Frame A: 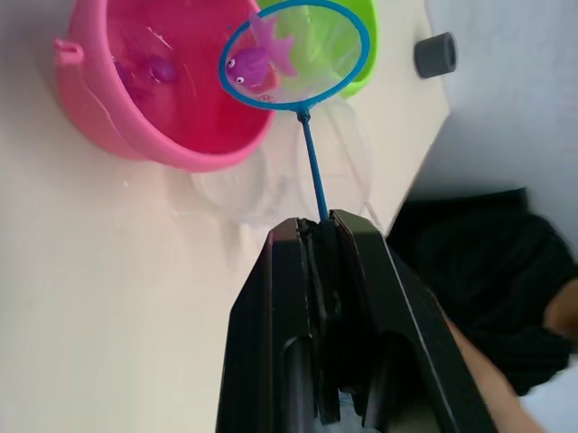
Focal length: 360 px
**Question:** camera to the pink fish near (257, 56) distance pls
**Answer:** ~7.4 inches.

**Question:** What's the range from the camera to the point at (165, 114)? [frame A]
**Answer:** ~9.6 inches.

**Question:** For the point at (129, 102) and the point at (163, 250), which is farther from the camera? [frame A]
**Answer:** The point at (163, 250).

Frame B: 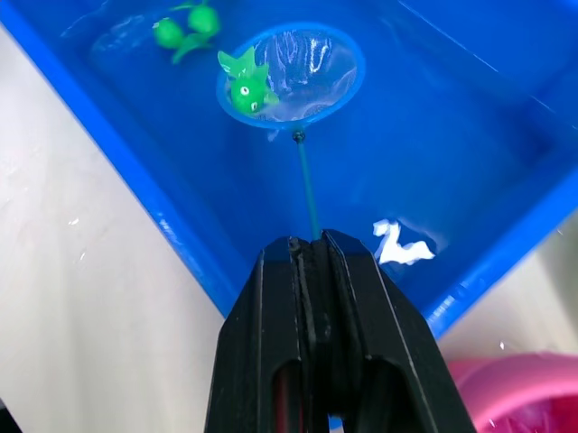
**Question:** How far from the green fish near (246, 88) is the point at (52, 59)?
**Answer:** ~3.6 inches.

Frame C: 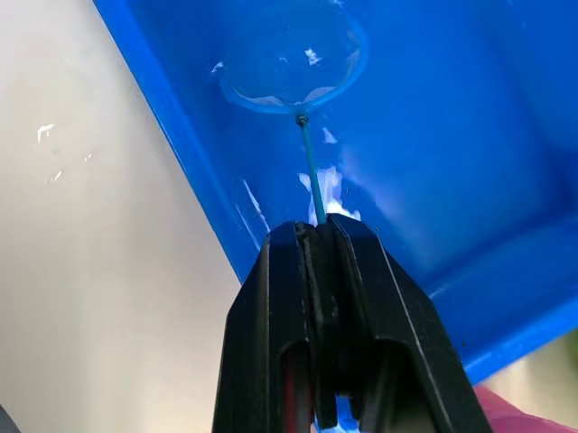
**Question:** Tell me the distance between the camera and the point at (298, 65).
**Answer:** ~6.0 inches.

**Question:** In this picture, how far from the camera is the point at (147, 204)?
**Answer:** ~6.8 inches.

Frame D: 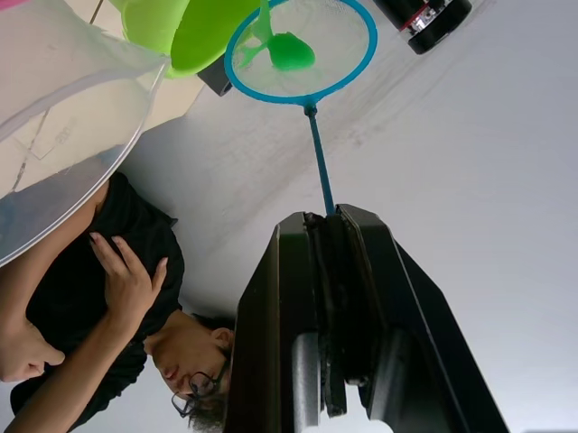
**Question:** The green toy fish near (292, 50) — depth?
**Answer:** ~7.6 inches.

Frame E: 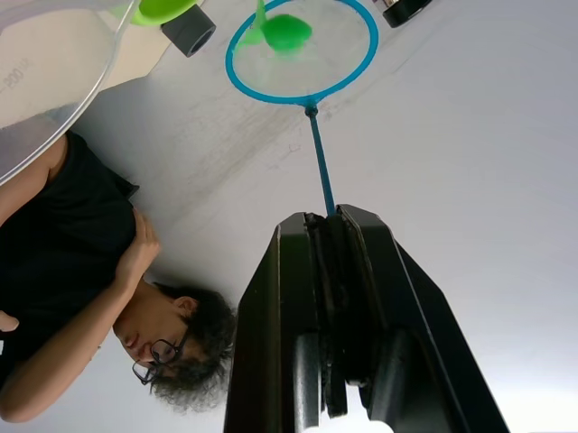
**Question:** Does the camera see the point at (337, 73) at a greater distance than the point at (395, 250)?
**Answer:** Yes.

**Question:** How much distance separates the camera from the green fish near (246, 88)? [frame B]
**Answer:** ~7.4 inches.

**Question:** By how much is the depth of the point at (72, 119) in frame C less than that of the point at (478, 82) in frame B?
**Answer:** 1.1 inches.

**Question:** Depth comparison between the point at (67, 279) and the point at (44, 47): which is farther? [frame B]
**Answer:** The point at (67, 279).

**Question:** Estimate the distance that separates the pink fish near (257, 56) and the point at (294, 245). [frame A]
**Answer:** ~5.9 inches.

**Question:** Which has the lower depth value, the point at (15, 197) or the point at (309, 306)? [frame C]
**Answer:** The point at (309, 306).

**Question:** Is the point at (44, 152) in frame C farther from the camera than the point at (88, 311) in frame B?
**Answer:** No.

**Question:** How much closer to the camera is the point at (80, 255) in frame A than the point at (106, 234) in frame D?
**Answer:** 18.6 inches.

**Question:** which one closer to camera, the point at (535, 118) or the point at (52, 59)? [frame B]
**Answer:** The point at (52, 59).

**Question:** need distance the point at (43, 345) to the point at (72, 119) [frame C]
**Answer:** ~4.3 inches.

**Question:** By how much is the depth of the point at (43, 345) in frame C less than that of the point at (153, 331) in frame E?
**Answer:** 23.3 inches.

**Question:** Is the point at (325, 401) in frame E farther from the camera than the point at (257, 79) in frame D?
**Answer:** No.

